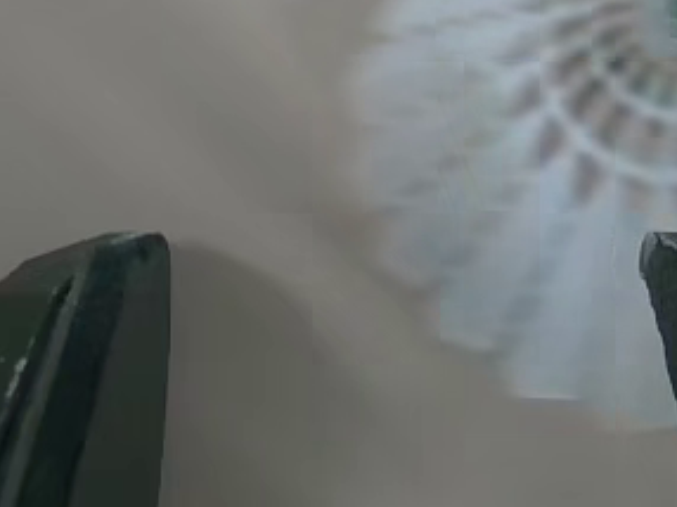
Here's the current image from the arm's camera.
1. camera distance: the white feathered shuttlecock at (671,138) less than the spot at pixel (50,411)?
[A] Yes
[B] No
[B]
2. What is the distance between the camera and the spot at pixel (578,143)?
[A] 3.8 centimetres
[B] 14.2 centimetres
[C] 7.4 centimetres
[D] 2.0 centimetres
[B]
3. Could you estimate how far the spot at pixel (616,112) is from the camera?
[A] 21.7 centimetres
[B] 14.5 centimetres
[B]
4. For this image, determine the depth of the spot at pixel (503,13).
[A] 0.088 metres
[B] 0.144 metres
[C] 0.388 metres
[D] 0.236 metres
[B]
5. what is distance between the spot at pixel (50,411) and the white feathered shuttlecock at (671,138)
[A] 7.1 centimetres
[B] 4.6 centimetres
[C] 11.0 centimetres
[C]
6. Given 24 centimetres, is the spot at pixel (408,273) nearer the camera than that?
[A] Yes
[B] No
[A]
